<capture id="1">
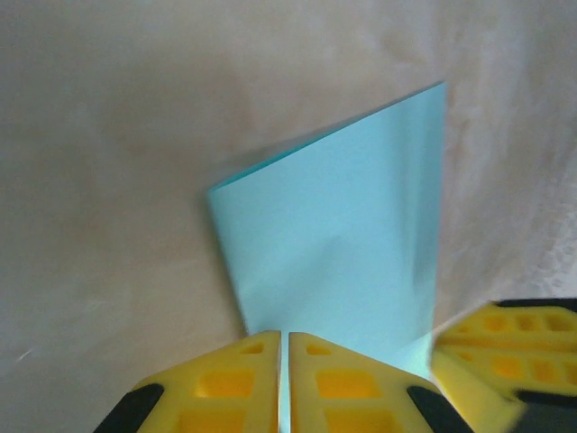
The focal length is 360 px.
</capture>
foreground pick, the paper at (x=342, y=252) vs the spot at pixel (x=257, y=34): The spot at pixel (x=257, y=34).
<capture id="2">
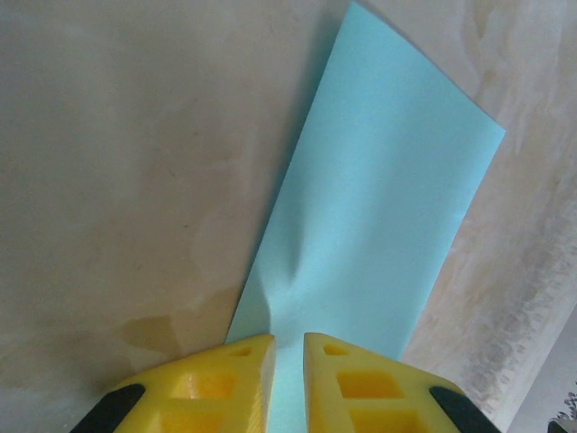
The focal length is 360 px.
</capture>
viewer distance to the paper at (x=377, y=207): 10 cm.
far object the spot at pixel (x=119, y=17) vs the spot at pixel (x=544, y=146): The spot at pixel (x=544, y=146).
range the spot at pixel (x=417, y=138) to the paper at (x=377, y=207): 2 cm.
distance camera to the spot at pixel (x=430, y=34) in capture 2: 9 cm.
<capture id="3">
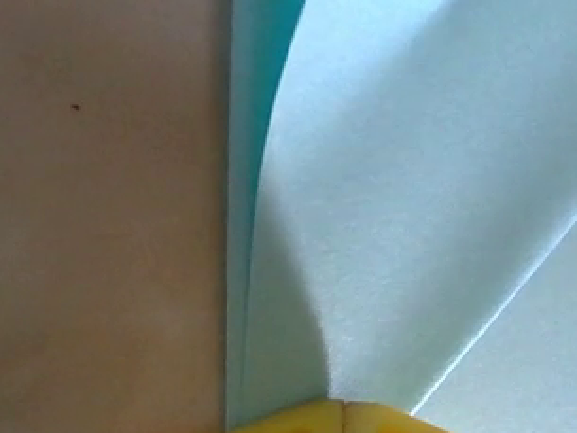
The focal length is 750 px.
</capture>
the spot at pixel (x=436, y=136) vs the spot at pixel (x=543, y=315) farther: The spot at pixel (x=543, y=315).
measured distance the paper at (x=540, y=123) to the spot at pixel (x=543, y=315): 3 cm.
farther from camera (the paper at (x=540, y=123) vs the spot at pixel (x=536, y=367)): The spot at pixel (x=536, y=367).
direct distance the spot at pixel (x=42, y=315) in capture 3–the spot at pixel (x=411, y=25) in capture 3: 5 cm.
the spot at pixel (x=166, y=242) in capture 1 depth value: 7 cm.
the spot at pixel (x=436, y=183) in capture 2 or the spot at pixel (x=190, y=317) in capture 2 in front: The spot at pixel (x=190, y=317) in capture 2.
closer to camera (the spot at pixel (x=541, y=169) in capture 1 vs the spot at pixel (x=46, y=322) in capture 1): The spot at pixel (x=46, y=322) in capture 1.
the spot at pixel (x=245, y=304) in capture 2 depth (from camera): 8 cm.
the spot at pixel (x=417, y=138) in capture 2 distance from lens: 10 cm.
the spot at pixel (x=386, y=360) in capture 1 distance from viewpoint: 16 cm.
